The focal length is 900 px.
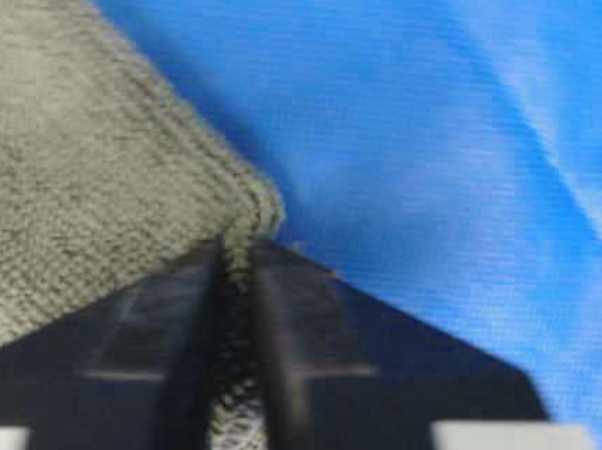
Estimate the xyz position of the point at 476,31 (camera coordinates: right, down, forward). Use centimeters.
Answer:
(3.0, -3.3, 15.8)

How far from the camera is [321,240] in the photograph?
0.159 m

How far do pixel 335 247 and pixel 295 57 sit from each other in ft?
0.110

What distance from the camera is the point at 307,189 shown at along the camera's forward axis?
15.5 cm

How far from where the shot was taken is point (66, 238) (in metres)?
0.158

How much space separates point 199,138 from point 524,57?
0.192ft

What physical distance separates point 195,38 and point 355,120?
3.0 cm

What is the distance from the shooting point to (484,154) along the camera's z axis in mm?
161

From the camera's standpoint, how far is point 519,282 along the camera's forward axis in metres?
0.165

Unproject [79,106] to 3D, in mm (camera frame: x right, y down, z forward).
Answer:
(-39, -21, 159)

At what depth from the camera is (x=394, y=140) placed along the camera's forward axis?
0.516 ft

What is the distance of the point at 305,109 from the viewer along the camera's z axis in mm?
153

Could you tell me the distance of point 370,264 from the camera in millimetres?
160

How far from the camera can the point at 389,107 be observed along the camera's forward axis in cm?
15.6

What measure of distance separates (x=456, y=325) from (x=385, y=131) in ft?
0.125

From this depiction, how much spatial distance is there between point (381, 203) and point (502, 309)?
0.098 ft

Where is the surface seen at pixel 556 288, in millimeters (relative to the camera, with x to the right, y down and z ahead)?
(46, 11, 166)
